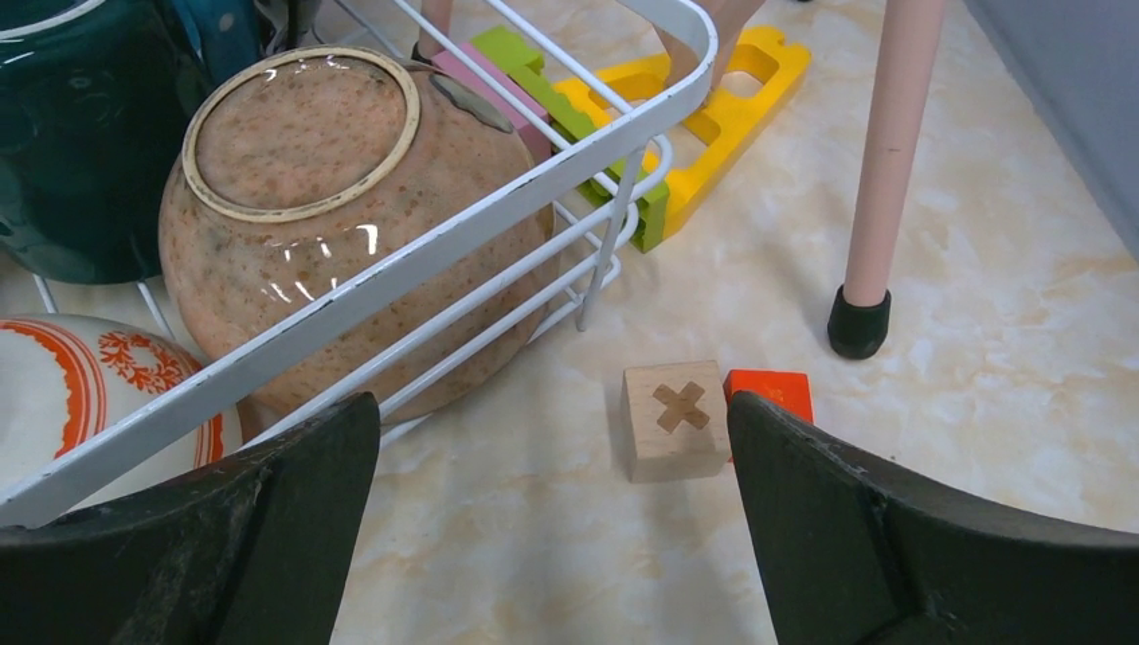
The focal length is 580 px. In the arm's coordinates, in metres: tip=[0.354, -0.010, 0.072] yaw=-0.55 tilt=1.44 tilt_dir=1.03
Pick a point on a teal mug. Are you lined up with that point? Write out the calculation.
Teal mug: at (105, 79)
Where the gripper would land if it went straight down: (565, 480)
Error right in the picture ~ -0.128 m
Error up in the picture ~ 0.085 m
Picture right, in the arm's axes = (cos(yaw), sin(yaw)) = (cos(-0.55), sin(-0.55)) = (0.853, -0.523)
Picture up, in the arm's axes = (-sin(yaw), cos(yaw)) = (0.523, 0.853)
Move = error right * picture right + error up * picture up = -0.128 * (0.853, -0.523) + 0.085 * (0.523, 0.853) = (-0.065, 0.139) m
New position = tip + move = (0.354, -0.010) + (-0.065, 0.139) = (0.289, 0.129) m
Distance to move = sqrt((-0.065)**2 + 0.139**2) = 0.153 m
Lined up (within 0.02 m)? 0.153 >= 0.02, so no
